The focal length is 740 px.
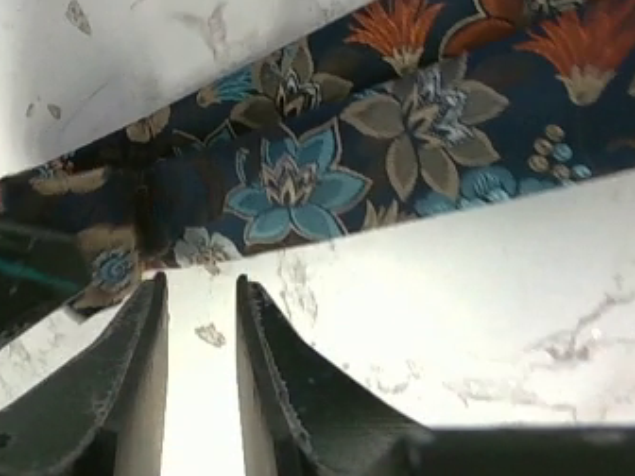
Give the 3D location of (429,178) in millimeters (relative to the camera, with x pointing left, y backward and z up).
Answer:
(-23, -158, 12)

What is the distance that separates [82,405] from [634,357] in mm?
131

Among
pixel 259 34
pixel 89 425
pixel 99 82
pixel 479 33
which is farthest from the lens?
pixel 99 82

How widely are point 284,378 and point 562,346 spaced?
103 millimetres

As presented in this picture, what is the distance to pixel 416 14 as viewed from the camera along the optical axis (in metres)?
0.157

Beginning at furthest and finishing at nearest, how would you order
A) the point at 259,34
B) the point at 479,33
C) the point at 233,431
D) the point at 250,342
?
the point at 233,431
the point at 259,34
the point at 479,33
the point at 250,342

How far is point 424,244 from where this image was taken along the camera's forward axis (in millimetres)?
185

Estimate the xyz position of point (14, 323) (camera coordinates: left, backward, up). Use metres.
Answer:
(0.067, -0.158, -0.019)

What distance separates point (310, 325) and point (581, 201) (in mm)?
81

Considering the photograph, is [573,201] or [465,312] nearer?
[573,201]

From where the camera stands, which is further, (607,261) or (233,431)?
(233,431)

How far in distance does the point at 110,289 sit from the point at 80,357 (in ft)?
0.294

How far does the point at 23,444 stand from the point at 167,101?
14.6 centimetres

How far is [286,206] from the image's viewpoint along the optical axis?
0.580 ft

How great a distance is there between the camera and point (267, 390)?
0.091 m

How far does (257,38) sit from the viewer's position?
0.182 metres

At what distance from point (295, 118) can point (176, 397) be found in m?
0.123

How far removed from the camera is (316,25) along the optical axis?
6.84 inches

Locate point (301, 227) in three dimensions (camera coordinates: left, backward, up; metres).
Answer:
(0.004, -0.178, 0.003)

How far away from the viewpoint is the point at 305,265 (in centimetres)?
20.4

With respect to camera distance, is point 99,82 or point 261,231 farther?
point 99,82

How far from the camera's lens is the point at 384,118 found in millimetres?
157

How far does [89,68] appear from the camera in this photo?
0.211 meters
